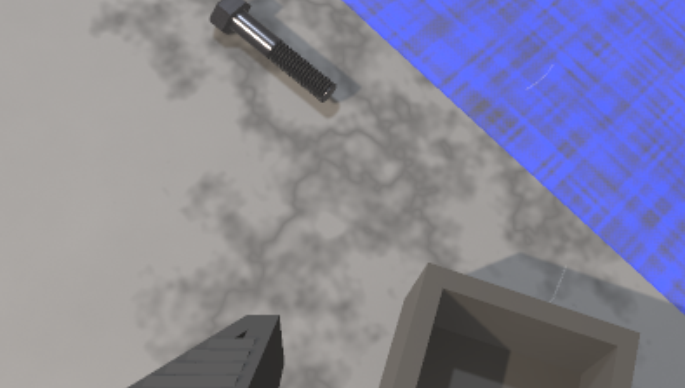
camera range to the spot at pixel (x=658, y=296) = 45.8 cm.
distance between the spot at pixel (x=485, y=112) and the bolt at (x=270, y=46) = 9.6 cm.
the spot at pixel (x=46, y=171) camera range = 43.9 cm.
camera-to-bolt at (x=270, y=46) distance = 46.2 cm.
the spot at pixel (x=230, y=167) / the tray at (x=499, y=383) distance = 13.4 cm.
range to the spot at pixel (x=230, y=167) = 45.1 cm.
